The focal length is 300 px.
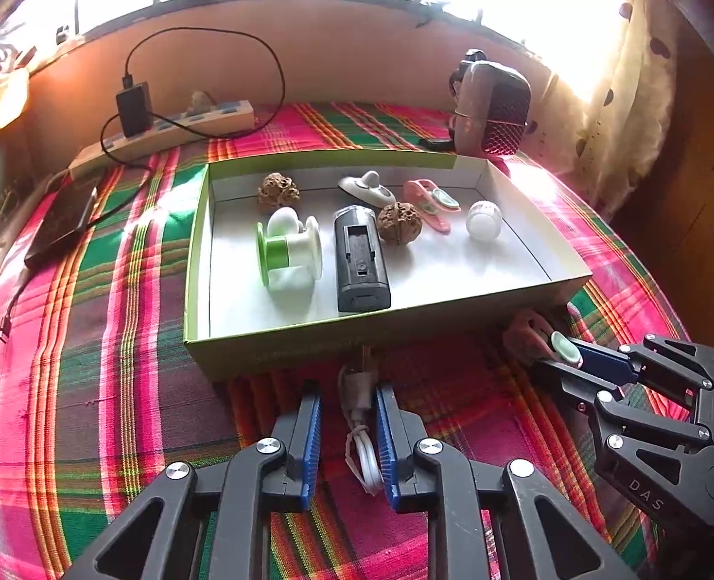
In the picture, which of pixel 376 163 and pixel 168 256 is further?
pixel 376 163

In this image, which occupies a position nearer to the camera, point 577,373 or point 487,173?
point 577,373

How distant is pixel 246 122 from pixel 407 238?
27.2cm

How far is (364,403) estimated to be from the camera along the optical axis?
0.373 ft

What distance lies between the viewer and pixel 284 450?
2.89 inches

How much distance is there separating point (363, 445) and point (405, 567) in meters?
0.058

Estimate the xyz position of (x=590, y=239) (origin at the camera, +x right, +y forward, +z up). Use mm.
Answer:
(273, 270, 65)

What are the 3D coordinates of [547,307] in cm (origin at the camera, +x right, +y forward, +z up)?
(12.8, 17.3, -1.0)

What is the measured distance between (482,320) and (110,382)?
19.8 centimetres

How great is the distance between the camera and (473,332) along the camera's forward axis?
0.517ft

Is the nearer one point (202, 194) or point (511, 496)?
point (511, 496)

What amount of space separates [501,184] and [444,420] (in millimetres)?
210

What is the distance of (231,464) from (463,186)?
10.99 inches

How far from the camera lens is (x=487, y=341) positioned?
0.155 m

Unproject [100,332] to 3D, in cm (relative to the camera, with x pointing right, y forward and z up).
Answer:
(-14.7, 12.4, -2.1)

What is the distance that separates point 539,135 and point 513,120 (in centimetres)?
45.7

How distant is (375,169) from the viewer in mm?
225

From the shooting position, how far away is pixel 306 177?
8.38 inches

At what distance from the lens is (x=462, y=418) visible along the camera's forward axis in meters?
0.125

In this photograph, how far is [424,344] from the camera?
148 millimetres

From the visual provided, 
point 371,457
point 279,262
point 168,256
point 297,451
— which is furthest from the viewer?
point 168,256

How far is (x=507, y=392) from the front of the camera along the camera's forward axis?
0.448 feet

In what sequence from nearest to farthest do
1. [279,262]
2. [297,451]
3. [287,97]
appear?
[297,451] → [279,262] → [287,97]
